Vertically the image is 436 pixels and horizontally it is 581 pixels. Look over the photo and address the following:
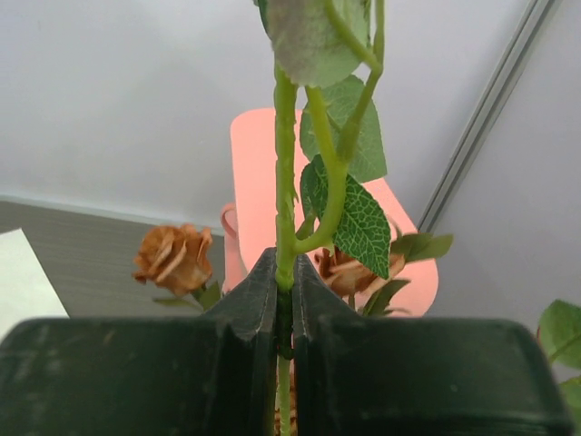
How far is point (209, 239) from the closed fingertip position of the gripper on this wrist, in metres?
0.060

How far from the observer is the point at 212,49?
2.051 ft

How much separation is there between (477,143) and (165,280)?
682 mm

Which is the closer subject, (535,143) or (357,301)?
(357,301)

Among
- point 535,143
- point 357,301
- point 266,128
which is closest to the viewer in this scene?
point 357,301

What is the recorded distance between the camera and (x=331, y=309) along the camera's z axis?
0.085m

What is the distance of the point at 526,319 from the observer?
506mm

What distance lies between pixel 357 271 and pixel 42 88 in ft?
2.496

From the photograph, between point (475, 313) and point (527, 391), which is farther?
point (475, 313)

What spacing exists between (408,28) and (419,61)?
0.061 m

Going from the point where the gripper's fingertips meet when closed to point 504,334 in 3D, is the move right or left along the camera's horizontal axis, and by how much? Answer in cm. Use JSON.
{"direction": "right", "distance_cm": 2.3}

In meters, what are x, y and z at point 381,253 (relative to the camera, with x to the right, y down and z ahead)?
(0.025, 0.010, 0.097)

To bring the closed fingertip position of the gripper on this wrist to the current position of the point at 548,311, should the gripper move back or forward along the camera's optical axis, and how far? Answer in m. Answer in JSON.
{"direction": "forward", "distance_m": 0.042}

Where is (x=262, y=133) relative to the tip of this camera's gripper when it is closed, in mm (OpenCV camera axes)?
(-35, -128, 316)

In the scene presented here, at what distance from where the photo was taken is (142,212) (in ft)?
2.761

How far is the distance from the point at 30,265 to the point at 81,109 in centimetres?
31.6

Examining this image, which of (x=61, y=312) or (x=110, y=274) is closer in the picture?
(x=61, y=312)

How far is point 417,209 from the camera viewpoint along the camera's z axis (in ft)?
2.673

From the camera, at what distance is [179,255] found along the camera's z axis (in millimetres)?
180

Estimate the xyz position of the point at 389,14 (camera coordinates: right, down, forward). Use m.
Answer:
(0.162, -0.335, 0.583)

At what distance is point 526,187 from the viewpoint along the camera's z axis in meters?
0.550

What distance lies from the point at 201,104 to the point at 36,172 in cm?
42.7

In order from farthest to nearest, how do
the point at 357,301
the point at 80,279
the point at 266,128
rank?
1. the point at 80,279
2. the point at 266,128
3. the point at 357,301

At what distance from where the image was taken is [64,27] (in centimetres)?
61.1

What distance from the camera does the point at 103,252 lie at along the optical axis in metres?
0.725

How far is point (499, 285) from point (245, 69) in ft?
1.871

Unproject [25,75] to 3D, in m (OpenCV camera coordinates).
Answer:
(-0.500, -0.267, 0.662)
